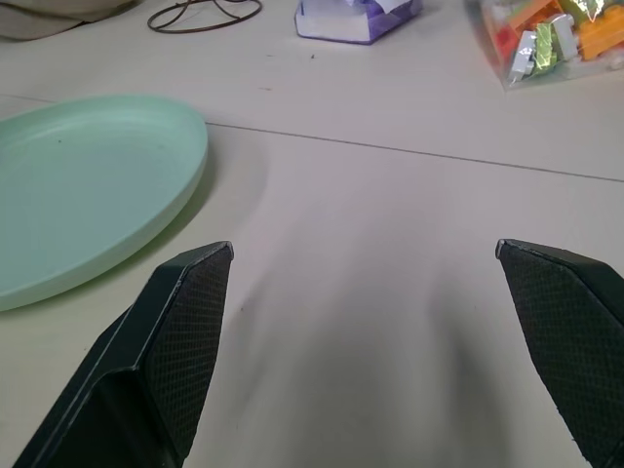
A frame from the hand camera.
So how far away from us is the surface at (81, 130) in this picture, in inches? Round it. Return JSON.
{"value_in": 11}

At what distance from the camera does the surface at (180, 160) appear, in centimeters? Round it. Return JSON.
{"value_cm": 24}

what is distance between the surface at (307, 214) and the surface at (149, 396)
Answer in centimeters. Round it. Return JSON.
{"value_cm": 15}

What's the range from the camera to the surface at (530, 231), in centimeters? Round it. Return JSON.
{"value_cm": 18}

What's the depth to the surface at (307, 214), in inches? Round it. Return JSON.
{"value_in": 8}

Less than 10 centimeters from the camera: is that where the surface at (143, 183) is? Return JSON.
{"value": false}

